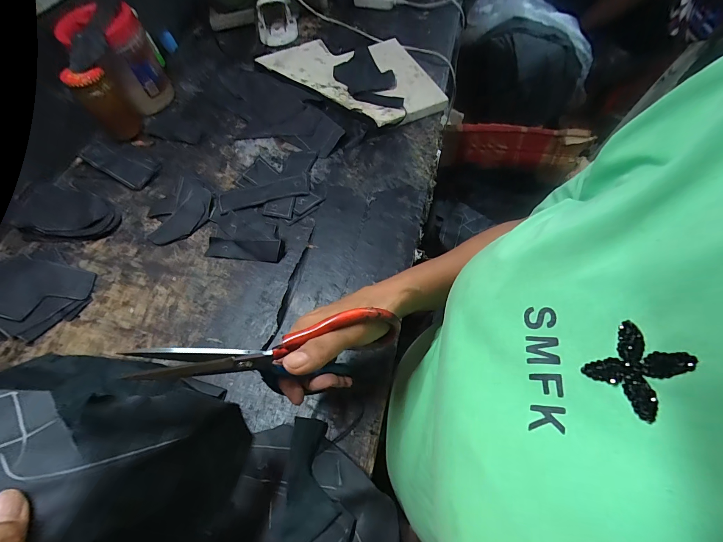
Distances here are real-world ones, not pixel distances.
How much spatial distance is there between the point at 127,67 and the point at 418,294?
24.68 inches

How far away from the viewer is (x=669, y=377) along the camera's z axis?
0.439 feet

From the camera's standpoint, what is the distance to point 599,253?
17.5 cm

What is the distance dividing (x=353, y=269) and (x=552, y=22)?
1.101 m

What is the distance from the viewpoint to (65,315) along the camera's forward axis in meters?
0.413

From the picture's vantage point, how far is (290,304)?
404mm

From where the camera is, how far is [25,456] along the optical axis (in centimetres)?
17.0

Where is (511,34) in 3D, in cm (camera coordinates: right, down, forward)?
(46.9, -74.0, 98.8)

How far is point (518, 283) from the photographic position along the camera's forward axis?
0.196 m

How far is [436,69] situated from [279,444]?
2.282ft

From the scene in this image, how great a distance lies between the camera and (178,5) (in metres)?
0.686

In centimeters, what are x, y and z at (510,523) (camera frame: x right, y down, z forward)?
(6.6, 11.1, 14.0)

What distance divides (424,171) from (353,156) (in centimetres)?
12.1

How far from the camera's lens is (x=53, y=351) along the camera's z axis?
0.393 m

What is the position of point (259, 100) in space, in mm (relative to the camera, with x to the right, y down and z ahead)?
(-189, -317, 588)

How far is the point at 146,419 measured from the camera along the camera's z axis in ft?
0.671

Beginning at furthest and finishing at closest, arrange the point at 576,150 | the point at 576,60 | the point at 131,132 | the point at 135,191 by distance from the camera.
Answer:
the point at 576,60 → the point at 576,150 → the point at 131,132 → the point at 135,191

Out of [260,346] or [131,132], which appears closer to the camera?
[260,346]

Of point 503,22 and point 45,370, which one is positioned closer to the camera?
point 45,370

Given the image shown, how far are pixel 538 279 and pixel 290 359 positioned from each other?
162 mm

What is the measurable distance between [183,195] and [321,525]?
46.9 centimetres

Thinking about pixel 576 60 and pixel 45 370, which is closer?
pixel 45 370

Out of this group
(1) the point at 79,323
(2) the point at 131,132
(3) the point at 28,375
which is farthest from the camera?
(2) the point at 131,132
